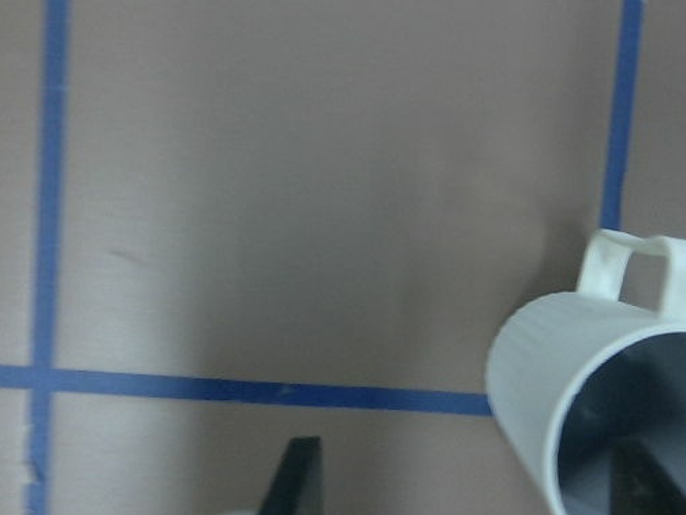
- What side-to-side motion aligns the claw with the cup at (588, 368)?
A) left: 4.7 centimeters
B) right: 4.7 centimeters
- B
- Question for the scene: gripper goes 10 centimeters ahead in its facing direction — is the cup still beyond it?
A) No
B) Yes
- A
